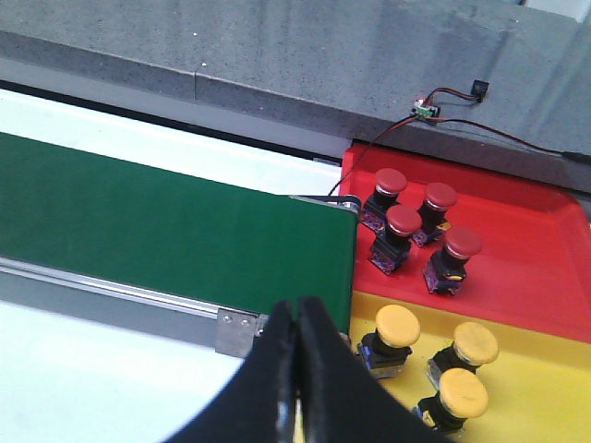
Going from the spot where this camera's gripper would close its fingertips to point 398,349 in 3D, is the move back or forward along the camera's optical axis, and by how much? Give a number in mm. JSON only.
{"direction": "forward", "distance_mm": 275}

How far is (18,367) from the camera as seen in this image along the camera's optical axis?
0.39m

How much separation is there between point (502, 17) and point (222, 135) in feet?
2.11

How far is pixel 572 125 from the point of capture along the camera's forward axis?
0.63 meters

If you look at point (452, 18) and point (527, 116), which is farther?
point (452, 18)

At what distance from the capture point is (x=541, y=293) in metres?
0.53

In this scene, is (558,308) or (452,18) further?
(452,18)

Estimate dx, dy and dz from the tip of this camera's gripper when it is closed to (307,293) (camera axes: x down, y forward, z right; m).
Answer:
(0.041, 0.286, 0.008)

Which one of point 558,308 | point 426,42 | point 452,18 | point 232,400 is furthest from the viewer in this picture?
point 452,18

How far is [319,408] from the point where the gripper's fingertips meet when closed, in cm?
4.5

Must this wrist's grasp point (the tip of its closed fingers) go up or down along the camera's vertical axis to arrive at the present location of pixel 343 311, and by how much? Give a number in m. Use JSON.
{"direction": "down", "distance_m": 0.055}

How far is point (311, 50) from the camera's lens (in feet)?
2.25

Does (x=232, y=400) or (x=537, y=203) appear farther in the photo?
(x=537, y=203)

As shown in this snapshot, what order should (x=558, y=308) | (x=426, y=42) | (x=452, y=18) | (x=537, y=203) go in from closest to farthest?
(x=558, y=308)
(x=537, y=203)
(x=426, y=42)
(x=452, y=18)

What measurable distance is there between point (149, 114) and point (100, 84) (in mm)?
75

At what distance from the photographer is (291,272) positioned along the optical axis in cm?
41.6

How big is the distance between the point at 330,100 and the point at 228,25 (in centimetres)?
24.2

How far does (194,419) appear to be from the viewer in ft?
0.22

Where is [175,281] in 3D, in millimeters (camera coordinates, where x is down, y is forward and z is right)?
(60, 392, -106)

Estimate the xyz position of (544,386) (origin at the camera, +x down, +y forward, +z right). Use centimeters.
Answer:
(17.0, 44.4, 23.9)

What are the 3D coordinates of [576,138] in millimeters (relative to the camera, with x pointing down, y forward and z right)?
(-96, 600, 365)

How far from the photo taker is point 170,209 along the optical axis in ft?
1.47

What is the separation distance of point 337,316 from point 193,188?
20.1cm

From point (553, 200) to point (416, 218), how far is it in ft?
0.83

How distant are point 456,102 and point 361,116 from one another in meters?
0.15

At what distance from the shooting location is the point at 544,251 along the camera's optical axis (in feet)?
1.90

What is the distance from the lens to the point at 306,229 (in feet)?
1.50
